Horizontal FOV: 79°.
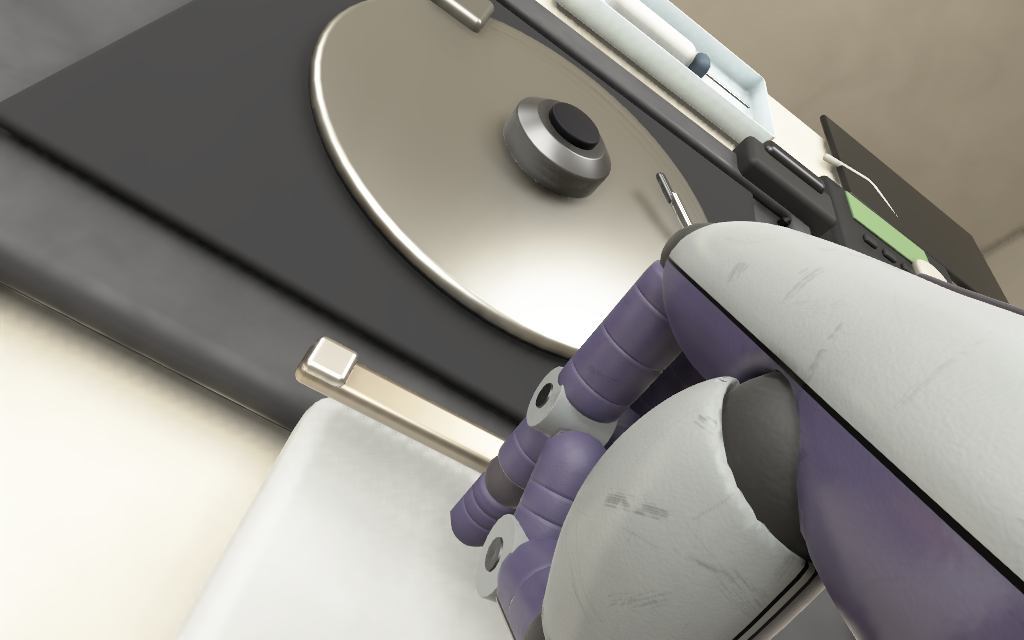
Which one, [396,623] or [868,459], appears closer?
[868,459]

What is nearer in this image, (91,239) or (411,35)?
(91,239)

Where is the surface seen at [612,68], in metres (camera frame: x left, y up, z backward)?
(-0.102, 0.256, -0.632)

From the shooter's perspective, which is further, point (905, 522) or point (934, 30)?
point (934, 30)

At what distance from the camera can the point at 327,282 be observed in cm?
29.4

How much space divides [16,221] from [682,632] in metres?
0.282

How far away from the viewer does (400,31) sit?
0.433 metres

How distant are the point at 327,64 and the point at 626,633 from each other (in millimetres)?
365

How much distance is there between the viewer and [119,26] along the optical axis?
1.078ft

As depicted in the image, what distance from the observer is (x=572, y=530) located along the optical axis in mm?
92

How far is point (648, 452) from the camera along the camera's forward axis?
84 mm

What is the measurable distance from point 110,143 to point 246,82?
0.091 meters

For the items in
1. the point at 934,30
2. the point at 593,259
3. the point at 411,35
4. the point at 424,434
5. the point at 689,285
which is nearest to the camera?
the point at 689,285

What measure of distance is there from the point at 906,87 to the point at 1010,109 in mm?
379

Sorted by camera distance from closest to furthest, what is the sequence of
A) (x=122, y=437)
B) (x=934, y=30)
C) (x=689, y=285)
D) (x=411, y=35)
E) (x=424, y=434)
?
(x=689, y=285) → (x=424, y=434) → (x=122, y=437) → (x=411, y=35) → (x=934, y=30)

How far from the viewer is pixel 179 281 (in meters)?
0.266

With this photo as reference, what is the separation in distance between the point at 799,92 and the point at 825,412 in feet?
8.914

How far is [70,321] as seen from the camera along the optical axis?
10.35 inches

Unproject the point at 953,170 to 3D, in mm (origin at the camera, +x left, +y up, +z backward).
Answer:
(-1758, 595, -2475)

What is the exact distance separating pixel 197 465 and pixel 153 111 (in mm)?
169

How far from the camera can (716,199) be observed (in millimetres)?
595

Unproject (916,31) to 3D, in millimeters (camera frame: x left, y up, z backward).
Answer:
(-1420, 1013, -2182)

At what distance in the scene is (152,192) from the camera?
271mm
